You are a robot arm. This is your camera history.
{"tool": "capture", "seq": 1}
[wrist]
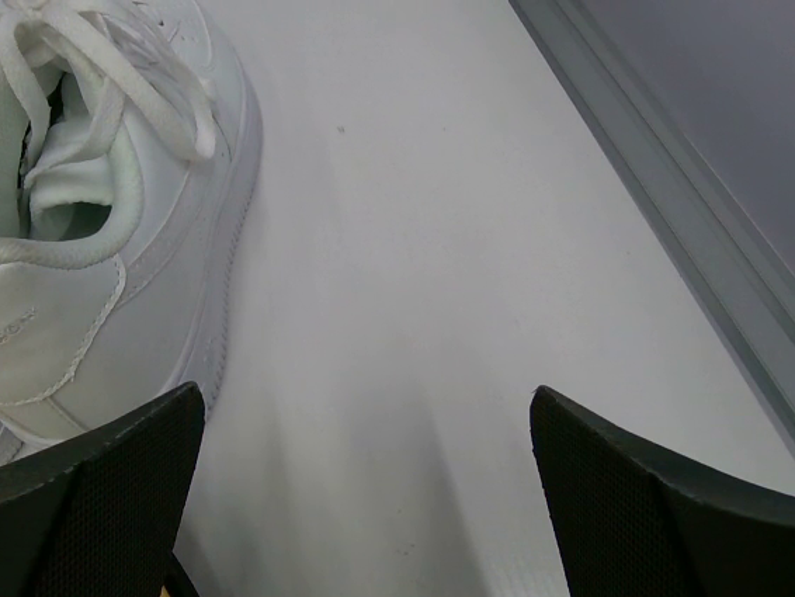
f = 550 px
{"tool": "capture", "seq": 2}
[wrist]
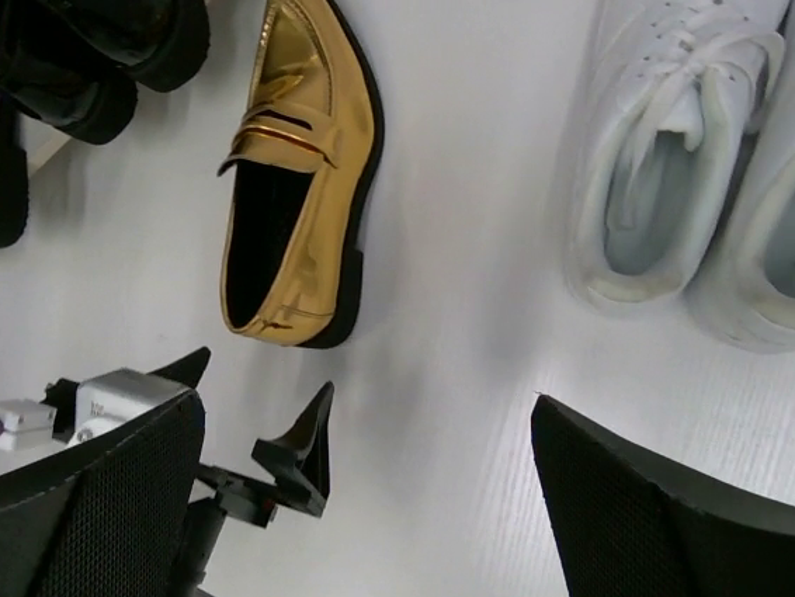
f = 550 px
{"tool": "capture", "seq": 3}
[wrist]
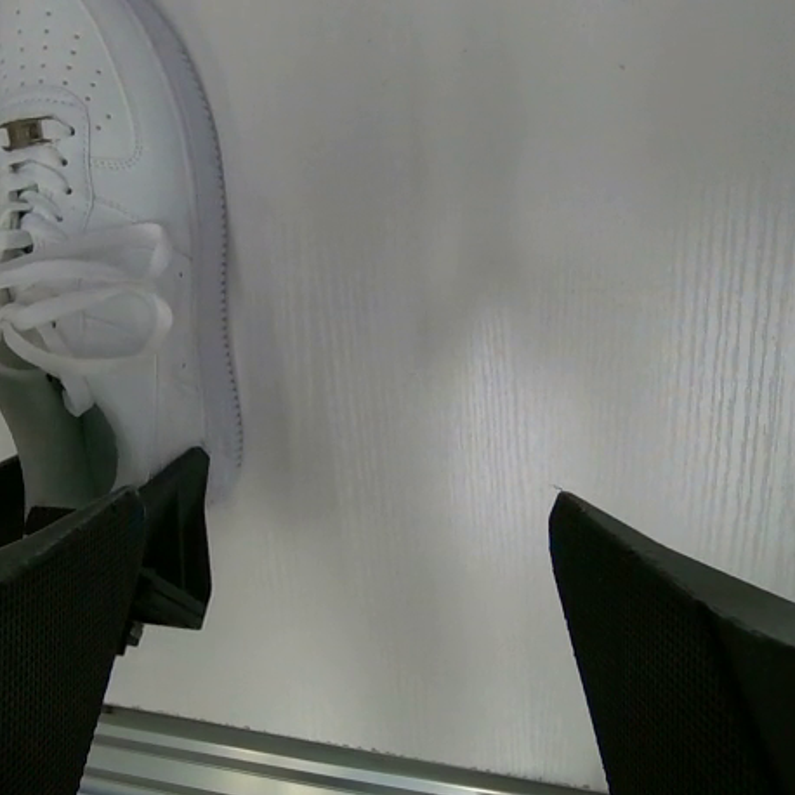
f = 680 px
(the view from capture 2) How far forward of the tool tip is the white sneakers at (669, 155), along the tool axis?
20.3 centimetres
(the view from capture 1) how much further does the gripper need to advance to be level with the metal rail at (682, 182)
19.2 centimetres
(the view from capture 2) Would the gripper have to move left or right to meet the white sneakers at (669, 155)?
Right
